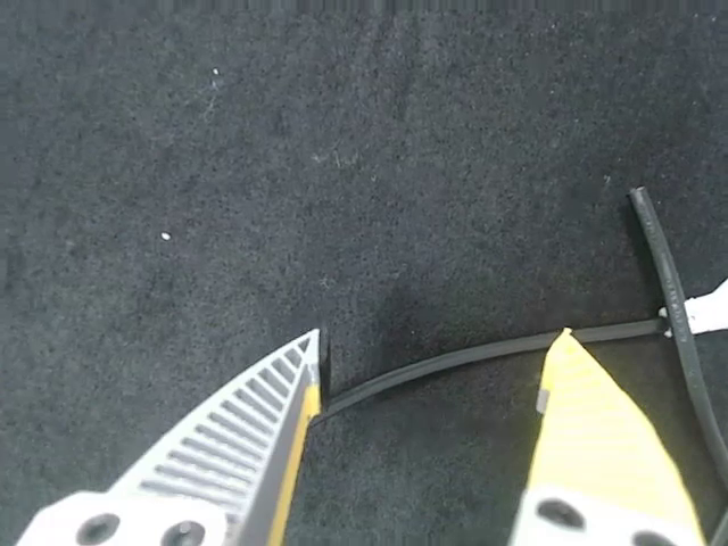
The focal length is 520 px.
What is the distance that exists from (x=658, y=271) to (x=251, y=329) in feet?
0.409

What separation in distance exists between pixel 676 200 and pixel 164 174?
0.155 metres

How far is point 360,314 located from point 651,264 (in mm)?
90

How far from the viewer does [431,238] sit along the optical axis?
0.156 meters

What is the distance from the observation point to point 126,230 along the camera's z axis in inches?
6.08

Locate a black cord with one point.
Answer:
(478, 358)

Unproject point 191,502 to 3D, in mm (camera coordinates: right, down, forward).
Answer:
(-23, 34, 75)

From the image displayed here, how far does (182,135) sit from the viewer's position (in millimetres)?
154

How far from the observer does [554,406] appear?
10.0cm

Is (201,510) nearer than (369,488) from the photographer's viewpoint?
Yes

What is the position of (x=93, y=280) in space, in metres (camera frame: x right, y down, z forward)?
(-0.077, 0.004, 0.155)

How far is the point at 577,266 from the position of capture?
0.158 m

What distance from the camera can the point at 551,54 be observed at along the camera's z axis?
0.513 feet

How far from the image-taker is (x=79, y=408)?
0.510 feet

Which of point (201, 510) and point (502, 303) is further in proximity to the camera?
point (502, 303)

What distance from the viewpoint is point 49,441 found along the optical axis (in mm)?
155

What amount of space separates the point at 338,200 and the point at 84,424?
3.99 inches
